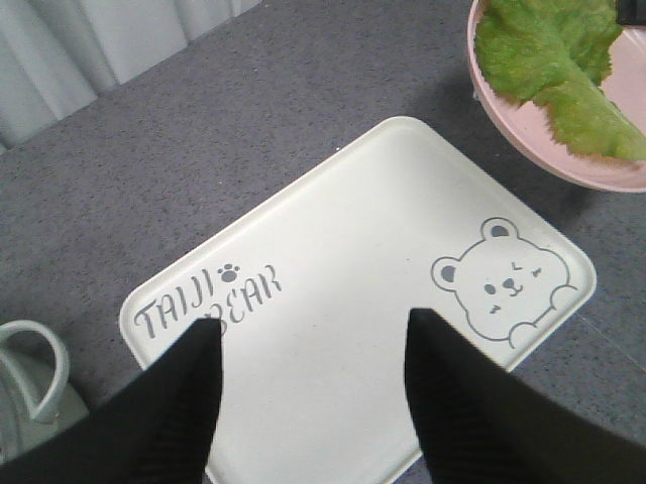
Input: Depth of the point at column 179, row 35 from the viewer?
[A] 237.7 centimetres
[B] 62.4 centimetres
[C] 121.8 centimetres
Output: B
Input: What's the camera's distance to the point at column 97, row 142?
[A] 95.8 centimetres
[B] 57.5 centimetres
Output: B
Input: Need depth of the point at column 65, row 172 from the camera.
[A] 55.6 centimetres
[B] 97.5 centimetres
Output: A
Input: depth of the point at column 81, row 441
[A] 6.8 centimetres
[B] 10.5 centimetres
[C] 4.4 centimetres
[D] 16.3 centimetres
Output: A
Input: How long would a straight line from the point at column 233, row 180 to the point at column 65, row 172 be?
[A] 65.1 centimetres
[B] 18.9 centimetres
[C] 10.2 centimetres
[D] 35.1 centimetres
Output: B
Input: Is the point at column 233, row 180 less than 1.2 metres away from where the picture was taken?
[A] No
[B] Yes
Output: B
